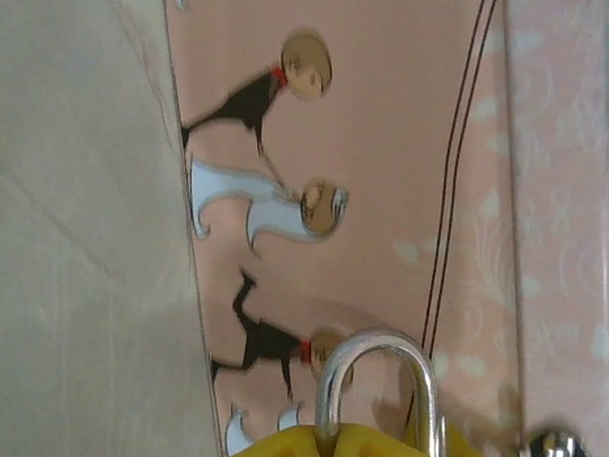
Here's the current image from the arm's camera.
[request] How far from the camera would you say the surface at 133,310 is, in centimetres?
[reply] roughly 10 cm
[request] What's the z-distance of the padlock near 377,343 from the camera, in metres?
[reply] roughly 0.09 m
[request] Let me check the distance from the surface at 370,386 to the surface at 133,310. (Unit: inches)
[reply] roughly 2 in
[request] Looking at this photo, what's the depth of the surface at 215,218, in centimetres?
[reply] roughly 12 cm
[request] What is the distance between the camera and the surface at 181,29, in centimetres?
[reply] roughly 12 cm
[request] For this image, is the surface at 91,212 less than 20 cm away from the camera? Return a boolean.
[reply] true
